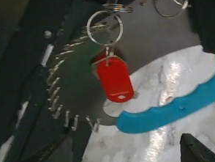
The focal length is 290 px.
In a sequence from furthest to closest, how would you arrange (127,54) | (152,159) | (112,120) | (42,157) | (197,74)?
(197,74), (152,159), (112,120), (127,54), (42,157)

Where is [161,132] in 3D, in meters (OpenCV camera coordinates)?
(0.080, 0.076, 0.415)

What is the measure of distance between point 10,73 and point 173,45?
0.298 meters

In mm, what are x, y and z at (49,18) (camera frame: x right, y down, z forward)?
(-89, -96, 467)

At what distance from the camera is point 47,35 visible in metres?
0.457

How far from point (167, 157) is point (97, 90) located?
22.7 centimetres

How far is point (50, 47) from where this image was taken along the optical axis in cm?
45.0

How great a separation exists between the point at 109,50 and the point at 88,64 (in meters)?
0.020

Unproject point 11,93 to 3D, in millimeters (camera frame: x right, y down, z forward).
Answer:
(-135, 18, 424)

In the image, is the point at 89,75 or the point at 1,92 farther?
the point at 1,92

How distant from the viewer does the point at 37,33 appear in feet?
1.501

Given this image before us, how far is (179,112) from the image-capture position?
233 mm

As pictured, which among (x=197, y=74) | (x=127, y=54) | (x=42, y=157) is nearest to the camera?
(x=42, y=157)

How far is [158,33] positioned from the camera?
0.196 m

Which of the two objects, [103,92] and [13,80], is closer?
[103,92]

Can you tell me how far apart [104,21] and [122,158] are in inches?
10.17

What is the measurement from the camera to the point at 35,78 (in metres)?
0.433

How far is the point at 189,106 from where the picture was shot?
0.748 feet

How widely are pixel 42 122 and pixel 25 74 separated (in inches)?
3.01

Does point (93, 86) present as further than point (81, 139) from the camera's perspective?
No

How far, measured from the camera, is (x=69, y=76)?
0.710 feet

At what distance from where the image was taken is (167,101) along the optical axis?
432 mm

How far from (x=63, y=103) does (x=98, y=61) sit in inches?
1.98
